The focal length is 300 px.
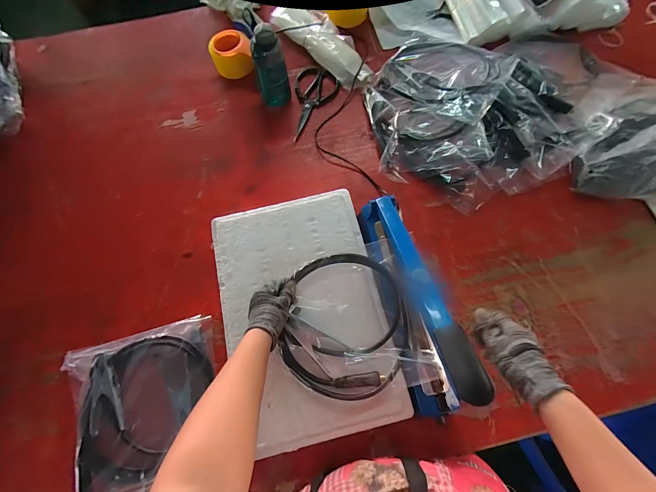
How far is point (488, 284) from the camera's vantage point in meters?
0.617

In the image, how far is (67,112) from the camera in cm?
74.7

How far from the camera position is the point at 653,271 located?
0.607 meters

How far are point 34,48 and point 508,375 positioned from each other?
1241 millimetres

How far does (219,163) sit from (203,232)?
17.3cm

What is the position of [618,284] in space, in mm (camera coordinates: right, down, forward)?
(563, 75, 591)

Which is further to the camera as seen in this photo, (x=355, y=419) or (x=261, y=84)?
(x=261, y=84)

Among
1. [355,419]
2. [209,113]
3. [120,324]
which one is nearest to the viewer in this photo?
[355,419]

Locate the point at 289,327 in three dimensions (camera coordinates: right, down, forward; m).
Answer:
(-0.063, 0.133, 0.502)

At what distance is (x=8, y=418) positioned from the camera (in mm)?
560

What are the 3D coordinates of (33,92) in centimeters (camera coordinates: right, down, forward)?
(-72.4, -37.6, 74.8)

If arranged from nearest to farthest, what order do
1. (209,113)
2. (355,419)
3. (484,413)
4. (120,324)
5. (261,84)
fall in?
1. (355,419)
2. (484,413)
3. (120,324)
4. (261,84)
5. (209,113)

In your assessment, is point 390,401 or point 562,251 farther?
point 562,251

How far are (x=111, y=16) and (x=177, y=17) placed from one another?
4.189 feet

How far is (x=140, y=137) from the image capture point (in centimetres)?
72.8

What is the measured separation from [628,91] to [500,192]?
0.424 meters

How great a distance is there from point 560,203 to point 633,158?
0.157m

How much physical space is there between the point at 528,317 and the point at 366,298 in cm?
32.2

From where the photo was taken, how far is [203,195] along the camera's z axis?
2.235 feet

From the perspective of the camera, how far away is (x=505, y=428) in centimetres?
52.0

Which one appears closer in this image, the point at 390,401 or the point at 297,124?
the point at 390,401

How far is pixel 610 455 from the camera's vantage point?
29.1 cm

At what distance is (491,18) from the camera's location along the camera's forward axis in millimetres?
752
